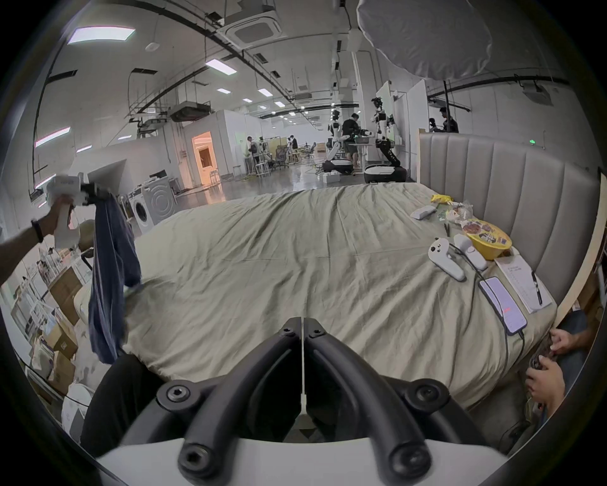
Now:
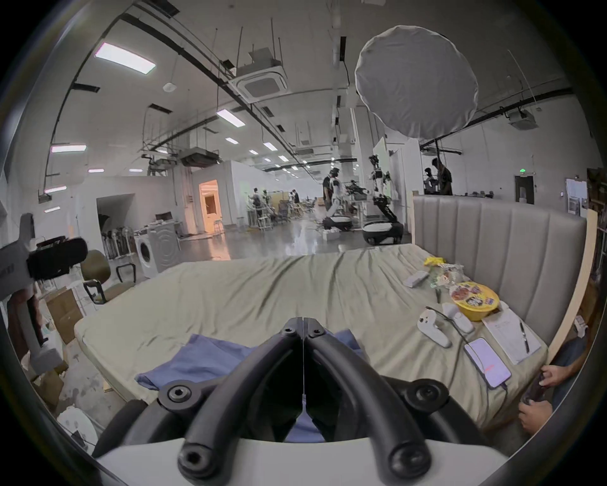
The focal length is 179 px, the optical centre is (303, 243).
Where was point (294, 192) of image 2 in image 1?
[292, 137]
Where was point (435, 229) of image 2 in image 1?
[442, 167]
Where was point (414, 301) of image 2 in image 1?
[422, 231]
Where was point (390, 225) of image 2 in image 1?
[392, 169]
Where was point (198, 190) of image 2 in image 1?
[191, 144]
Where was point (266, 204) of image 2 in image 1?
[263, 150]
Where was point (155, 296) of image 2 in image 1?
[150, 246]
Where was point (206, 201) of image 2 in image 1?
[201, 154]
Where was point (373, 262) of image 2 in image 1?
[376, 195]
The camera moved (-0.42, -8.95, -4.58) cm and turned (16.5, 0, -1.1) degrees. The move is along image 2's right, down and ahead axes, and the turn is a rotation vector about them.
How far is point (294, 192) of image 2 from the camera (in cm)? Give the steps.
Same point in image 1: (292, 137)
Lens distortion: too large to triangulate
Depth by eye ~ 703.1 cm
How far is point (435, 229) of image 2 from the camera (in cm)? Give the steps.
Same point in image 1: (442, 167)
Lens distortion: too large to triangulate
Depth by eye ~ 82.8 cm
